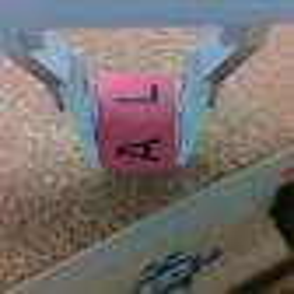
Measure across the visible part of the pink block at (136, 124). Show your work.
Actual size ≈ 4.7 cm
Edges: (136, 75), (136, 169)
Size in pixels = 169 − 75 = 94 px
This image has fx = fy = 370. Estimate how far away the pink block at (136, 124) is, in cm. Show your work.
Distance = focal length × actual size / size in pixels = 370 × 4.7 / 94 = 18.5 cm
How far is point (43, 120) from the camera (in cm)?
22.9
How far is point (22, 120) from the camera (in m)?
0.231
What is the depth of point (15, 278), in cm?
16.9
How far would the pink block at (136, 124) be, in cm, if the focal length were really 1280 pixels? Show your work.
Distance = focal length × actual size / size in pixels = 1280 × 4.7 / 94 = 64.0 cm
